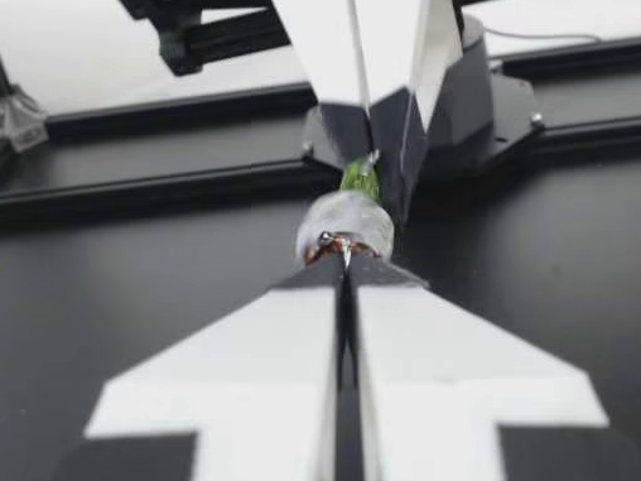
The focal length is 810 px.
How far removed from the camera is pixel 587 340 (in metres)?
0.447

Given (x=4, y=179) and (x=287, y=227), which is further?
(x=4, y=179)

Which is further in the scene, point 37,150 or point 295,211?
point 37,150

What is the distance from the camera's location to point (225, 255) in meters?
0.592

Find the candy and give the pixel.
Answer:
[345, 225]

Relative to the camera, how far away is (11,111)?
83.1 cm

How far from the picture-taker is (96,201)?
684mm

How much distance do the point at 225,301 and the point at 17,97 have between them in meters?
0.427

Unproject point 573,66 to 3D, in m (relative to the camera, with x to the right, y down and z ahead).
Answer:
(0.239, -0.165, 0.749)

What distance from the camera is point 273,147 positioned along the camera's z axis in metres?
0.727

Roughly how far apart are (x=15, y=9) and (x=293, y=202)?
1.304 ft

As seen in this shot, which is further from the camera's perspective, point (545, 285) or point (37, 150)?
point (37, 150)

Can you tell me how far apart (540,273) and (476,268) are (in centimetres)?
4.2

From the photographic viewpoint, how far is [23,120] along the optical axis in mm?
835

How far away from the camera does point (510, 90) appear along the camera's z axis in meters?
0.675

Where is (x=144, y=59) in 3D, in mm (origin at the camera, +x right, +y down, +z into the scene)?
(-188, -194, 871)

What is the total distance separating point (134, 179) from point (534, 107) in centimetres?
33.5

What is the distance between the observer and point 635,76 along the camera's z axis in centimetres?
70.7
